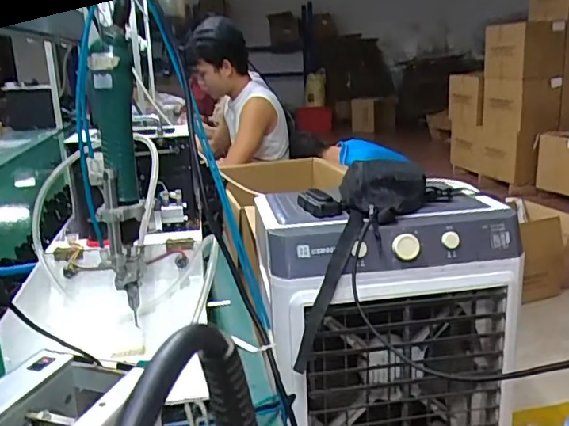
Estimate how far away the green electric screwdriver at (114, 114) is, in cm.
56.7
